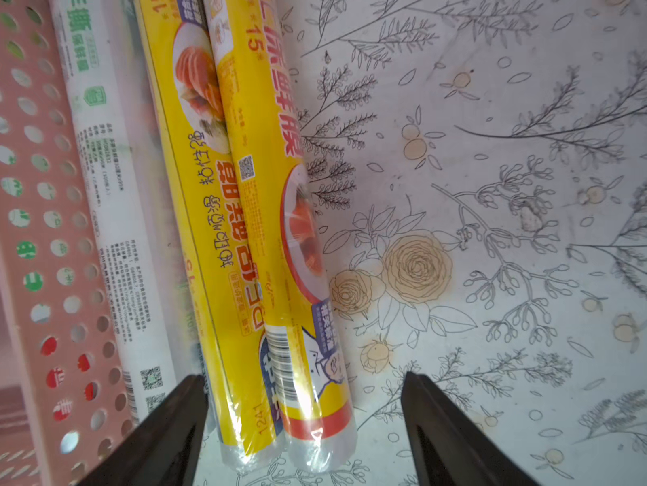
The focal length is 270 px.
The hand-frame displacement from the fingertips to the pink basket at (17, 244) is 0.133 m left, 0.030 m up and 0.048 m forward.
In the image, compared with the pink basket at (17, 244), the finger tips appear lower.
